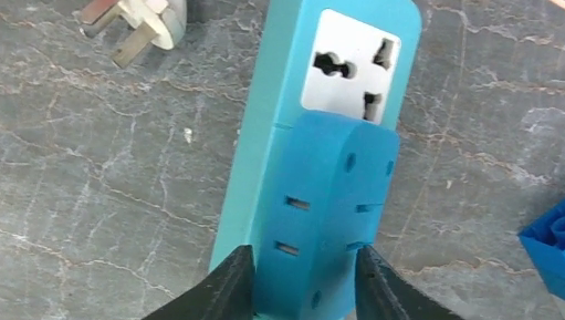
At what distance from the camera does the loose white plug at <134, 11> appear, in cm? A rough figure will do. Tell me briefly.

The loose white plug at <134, 11> appears at a camera distance of 17 centimetres.

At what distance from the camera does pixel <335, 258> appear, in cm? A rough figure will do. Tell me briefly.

Pixel <335, 258> appears at a camera distance of 14 centimetres.

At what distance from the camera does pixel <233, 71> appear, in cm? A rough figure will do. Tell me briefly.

Pixel <233, 71> appears at a camera distance of 20 centimetres.

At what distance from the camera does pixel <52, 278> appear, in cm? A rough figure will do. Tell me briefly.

Pixel <52, 278> appears at a camera distance of 20 centimetres.

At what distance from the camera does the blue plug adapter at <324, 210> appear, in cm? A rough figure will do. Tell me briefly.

The blue plug adapter at <324, 210> appears at a camera distance of 13 centimetres.

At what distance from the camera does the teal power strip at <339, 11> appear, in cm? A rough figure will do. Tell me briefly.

The teal power strip at <339, 11> appears at a camera distance of 15 centimetres.

